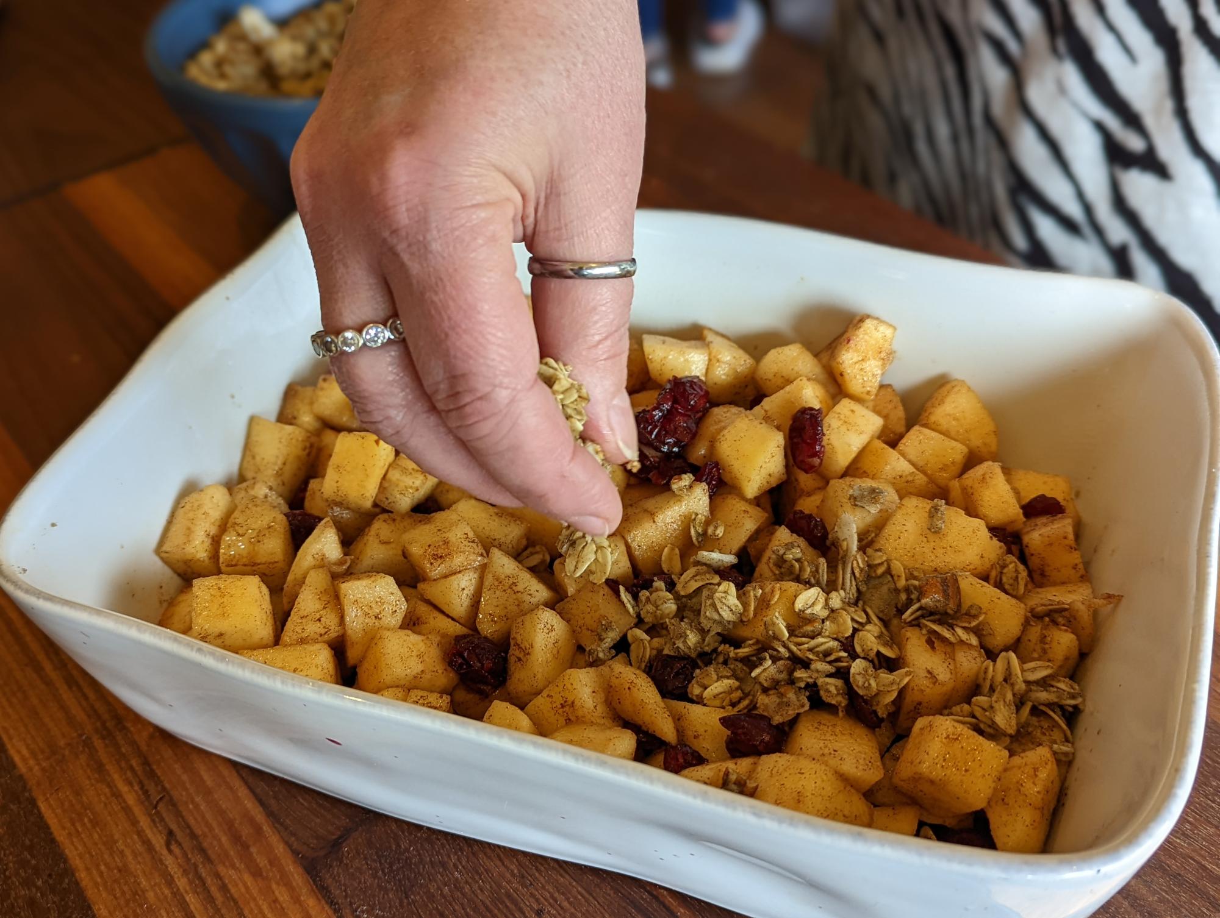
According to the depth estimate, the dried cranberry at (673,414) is 0.290 m from the camera.
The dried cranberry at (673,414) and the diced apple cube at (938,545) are 0.060 m apart.
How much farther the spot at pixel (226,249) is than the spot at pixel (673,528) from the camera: 0.113 m.
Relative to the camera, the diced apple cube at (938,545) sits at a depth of 0.269 m.
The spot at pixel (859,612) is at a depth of 0.259 m.
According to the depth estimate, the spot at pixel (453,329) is 0.214 m from the camera.
